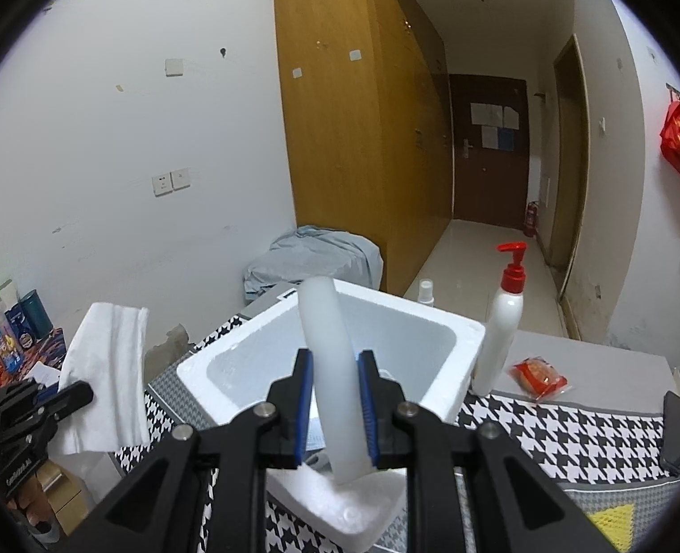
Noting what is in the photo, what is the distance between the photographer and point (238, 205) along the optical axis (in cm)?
126.8

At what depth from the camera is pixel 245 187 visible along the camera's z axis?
127.6 centimetres

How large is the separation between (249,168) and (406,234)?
1.052 metres

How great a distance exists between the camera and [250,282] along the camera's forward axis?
1299 mm

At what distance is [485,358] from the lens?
0.279m

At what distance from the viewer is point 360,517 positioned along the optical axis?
8.2 centimetres

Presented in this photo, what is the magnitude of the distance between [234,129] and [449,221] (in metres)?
2.924

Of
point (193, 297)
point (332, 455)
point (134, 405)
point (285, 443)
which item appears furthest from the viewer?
point (193, 297)

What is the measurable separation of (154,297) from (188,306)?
188mm

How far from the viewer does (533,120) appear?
2349 mm

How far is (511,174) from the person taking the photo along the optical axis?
2.845 metres

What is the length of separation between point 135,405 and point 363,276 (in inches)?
48.85

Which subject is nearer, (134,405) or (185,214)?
(134,405)

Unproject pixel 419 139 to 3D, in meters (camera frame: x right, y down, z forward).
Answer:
(0.569, -0.985, 1.731)

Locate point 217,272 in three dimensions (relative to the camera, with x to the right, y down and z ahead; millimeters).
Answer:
(-586, -21, 1227)

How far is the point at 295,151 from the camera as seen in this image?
1454 millimetres

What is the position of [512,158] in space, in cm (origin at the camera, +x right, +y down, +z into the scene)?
(219.9, -152.8, 274.7)

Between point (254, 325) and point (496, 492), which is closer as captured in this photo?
point (496, 492)

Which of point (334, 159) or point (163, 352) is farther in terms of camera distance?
point (334, 159)

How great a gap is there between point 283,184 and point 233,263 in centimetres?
55.6

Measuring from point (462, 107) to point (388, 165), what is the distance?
255.5 centimetres

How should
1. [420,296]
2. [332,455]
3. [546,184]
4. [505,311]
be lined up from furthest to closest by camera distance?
1. [546,184]
2. [420,296]
3. [505,311]
4. [332,455]

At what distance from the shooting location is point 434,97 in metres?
2.061
